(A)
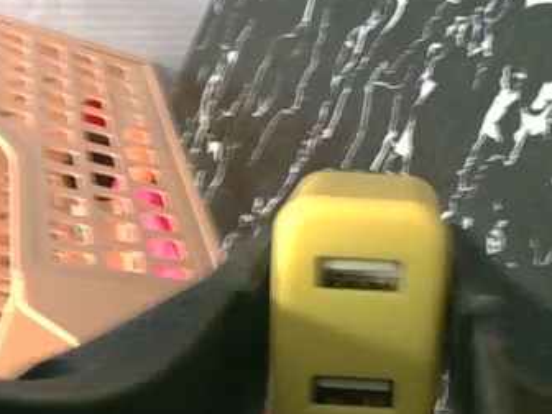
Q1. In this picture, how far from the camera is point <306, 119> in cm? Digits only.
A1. 29.6

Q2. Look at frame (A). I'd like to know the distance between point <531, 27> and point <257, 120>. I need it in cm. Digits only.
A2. 16.8

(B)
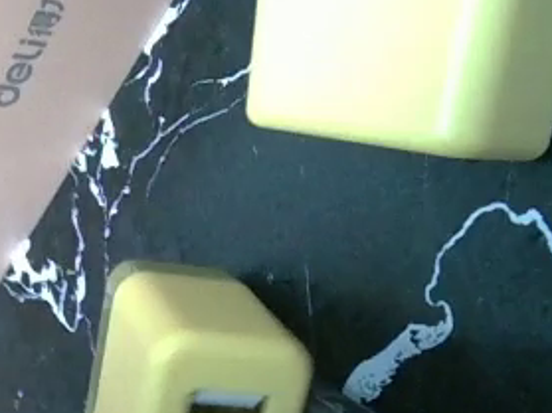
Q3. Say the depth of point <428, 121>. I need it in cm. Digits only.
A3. 11.8

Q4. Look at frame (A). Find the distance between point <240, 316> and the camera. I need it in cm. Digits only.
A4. 10.5

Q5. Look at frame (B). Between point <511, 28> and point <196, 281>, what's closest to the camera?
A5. point <511, 28>

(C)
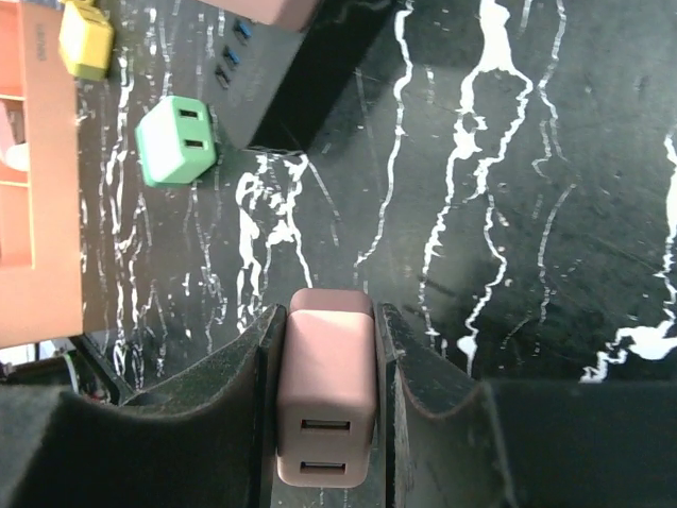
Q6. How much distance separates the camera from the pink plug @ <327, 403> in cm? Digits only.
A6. 11.3

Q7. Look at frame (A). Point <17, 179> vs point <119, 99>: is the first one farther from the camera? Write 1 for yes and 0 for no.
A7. 0

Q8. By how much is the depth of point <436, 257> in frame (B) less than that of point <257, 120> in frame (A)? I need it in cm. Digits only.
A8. 19.5

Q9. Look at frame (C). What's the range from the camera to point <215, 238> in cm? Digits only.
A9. 28.0

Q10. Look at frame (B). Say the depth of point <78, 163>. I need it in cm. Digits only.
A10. 20.8

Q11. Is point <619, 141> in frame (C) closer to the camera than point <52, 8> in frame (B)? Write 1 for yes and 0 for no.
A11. 1

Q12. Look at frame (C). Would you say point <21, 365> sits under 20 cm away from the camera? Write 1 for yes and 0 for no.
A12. 0

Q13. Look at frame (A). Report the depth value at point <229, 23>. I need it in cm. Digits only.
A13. 39.6

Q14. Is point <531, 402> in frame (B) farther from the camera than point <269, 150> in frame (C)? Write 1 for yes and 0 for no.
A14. 0

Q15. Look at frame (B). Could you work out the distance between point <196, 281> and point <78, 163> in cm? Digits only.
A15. 7.3

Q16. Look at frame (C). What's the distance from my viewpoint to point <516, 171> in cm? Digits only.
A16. 14.2

